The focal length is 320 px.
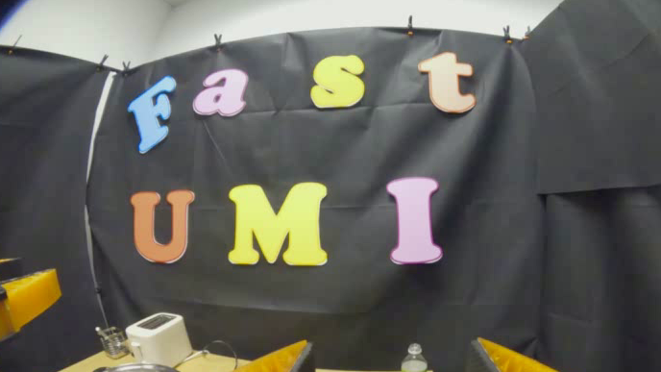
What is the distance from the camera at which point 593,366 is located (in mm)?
454

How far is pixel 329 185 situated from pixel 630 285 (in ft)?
3.166

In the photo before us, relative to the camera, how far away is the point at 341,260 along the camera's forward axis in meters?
0.990

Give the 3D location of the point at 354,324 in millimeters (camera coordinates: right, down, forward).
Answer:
(69, 523, 940)

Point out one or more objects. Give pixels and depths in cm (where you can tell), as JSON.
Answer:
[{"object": "small glass", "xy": [112, 342]}, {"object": "white toaster", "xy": [158, 338], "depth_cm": 73.7}]

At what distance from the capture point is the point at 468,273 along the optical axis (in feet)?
2.920

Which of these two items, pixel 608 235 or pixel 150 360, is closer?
pixel 608 235

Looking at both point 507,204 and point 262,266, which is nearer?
point 507,204

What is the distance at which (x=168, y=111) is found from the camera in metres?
1.171

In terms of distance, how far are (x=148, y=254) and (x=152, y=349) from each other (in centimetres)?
47.6

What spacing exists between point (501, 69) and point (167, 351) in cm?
159.9

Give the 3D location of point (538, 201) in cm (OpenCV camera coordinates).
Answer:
(69.1, 3.8, 86.8)

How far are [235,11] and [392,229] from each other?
1.464 meters

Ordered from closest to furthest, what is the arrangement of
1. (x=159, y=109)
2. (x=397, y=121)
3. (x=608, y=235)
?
(x=608, y=235) < (x=397, y=121) < (x=159, y=109)

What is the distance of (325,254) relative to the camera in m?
1.008

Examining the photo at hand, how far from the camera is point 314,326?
963mm

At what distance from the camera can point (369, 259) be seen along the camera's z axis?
0.971 meters

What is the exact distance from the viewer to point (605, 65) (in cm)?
51.5
